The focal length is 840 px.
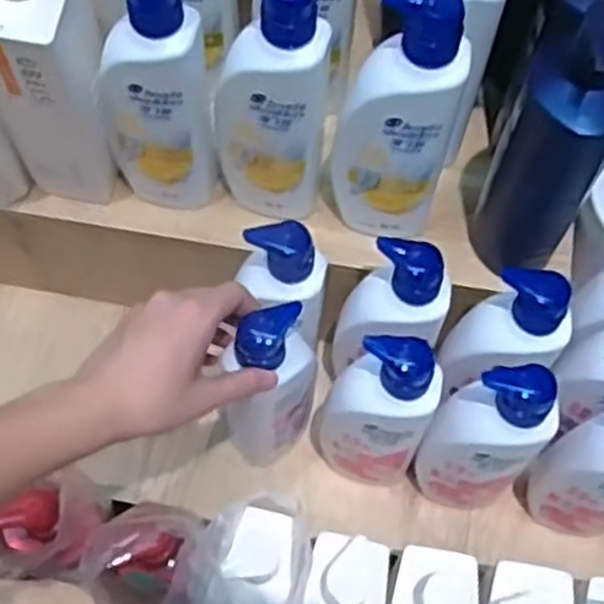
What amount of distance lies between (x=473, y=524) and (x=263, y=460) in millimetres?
193

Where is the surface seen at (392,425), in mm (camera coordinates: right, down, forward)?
(66, 92, 622)

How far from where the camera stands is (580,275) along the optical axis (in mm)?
695

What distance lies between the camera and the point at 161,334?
1.708 ft

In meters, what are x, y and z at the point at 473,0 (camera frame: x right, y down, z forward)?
(0.113, -0.201, 0.585)

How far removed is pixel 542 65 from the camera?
0.55m

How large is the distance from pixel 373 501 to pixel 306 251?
0.815 ft

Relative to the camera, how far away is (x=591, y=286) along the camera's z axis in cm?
68.7

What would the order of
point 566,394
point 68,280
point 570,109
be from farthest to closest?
point 68,280
point 566,394
point 570,109

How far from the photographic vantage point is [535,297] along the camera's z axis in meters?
0.60

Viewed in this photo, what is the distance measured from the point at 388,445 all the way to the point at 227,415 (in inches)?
7.17

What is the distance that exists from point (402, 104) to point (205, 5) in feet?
0.66

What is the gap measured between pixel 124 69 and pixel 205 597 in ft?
1.24

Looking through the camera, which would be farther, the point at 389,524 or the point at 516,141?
the point at 389,524

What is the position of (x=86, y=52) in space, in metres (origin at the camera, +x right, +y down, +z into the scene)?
(-0.156, -0.180, 0.603)

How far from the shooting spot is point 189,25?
22.16 inches

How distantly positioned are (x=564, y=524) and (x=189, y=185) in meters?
0.41

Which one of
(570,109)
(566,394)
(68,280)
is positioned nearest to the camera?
(570,109)

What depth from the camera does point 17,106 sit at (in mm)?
598

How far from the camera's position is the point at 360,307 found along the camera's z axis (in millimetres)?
665

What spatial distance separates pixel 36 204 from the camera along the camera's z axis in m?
0.70

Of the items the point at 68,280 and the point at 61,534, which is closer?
the point at 61,534

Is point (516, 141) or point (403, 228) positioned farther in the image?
point (403, 228)
